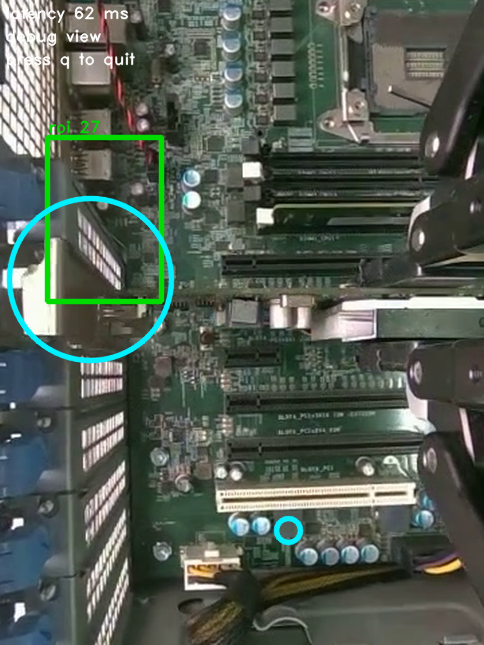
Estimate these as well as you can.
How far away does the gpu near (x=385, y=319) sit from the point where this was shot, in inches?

~5.5 inches

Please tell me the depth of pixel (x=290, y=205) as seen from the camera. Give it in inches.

~8.4 inches

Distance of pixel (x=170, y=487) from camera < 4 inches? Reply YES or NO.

NO

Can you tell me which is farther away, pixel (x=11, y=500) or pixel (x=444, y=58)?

Pixel (x=444, y=58)

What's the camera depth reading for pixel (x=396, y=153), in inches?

~9.9 inches

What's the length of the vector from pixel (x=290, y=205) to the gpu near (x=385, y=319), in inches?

~3.5 inches

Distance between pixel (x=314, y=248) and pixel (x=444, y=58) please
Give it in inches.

~4.4 inches

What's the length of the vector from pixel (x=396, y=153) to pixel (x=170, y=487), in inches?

~7.2 inches

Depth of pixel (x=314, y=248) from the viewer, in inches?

~9.6 inches

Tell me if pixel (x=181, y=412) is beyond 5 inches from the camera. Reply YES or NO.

YES

